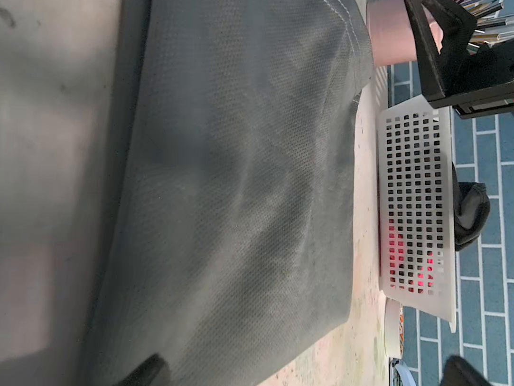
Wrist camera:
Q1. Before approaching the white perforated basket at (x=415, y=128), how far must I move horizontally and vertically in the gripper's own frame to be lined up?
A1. 0.176 metres right; 0.057 metres down

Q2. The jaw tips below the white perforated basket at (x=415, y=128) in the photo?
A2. Yep

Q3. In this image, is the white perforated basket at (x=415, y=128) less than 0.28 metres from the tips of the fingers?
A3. Nope

